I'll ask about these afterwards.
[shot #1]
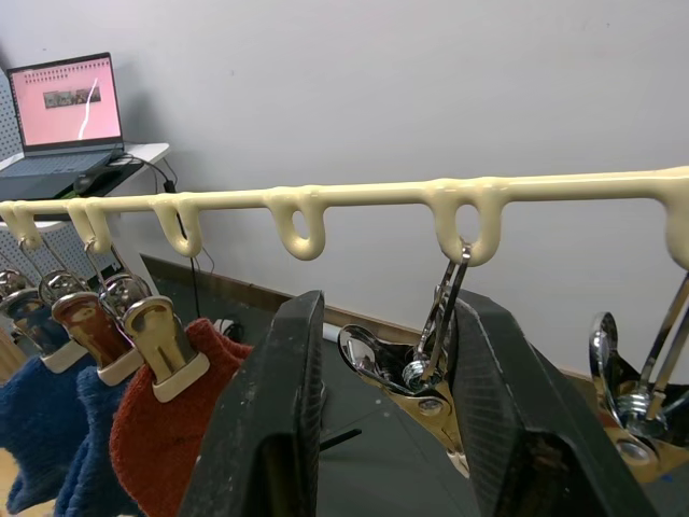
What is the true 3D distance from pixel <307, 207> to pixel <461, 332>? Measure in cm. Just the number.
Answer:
4.5
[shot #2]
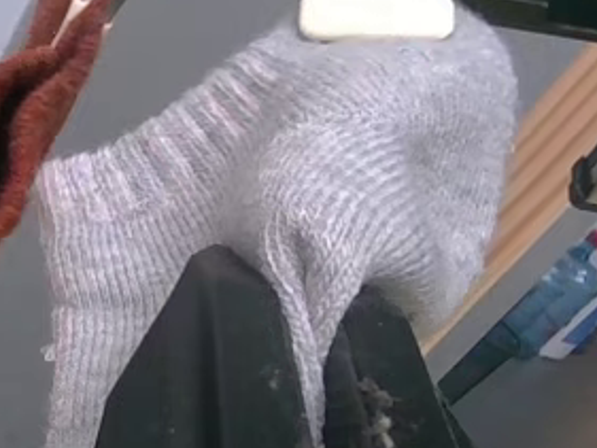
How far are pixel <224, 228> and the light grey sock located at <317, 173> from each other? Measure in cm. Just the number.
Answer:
1.5
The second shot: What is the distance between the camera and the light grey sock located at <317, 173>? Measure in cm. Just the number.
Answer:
8.9
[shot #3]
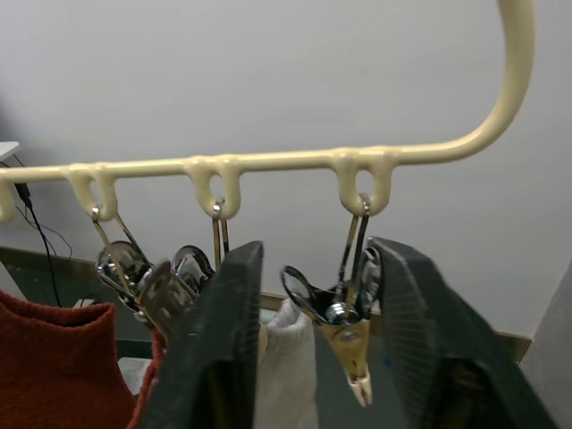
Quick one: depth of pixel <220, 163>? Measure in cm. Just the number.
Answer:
11.3
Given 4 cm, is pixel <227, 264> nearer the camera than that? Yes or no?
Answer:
No.
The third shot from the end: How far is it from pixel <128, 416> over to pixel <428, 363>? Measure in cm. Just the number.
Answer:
10.1
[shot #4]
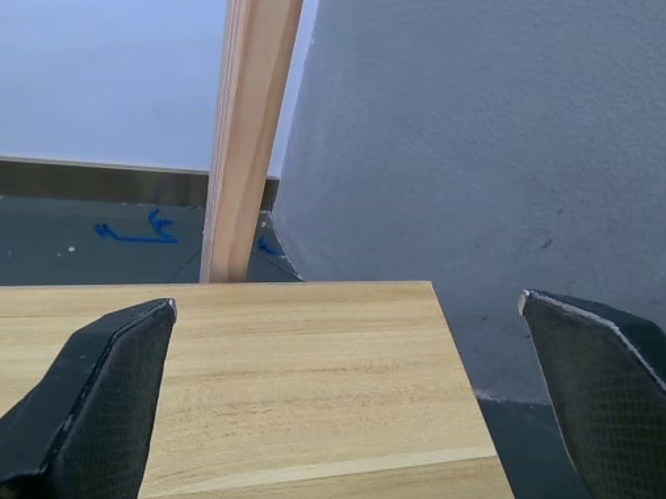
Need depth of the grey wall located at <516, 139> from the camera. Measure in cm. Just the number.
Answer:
57.8
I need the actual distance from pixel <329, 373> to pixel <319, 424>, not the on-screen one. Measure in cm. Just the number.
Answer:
2.4
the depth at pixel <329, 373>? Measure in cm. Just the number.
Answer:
21.5
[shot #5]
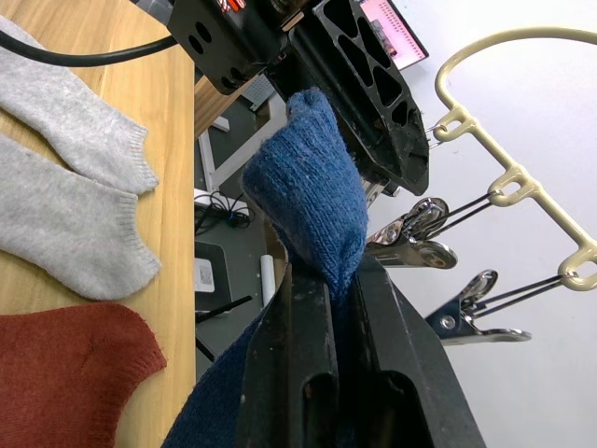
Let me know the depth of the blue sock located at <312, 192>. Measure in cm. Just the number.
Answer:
7.4
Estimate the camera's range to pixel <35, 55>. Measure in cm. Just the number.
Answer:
18.9
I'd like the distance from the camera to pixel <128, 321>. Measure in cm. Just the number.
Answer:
24.6
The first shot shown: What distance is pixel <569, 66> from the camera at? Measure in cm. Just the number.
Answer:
65.6
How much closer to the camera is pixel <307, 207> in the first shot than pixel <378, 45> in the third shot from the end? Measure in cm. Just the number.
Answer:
57.3
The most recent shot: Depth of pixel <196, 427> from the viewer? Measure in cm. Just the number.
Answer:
8.4
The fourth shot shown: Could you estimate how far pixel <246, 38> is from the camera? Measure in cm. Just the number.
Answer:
23.0
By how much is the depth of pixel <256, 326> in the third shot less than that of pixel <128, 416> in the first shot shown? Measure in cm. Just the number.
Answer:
6.0
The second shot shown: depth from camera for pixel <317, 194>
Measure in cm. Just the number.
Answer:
8.6
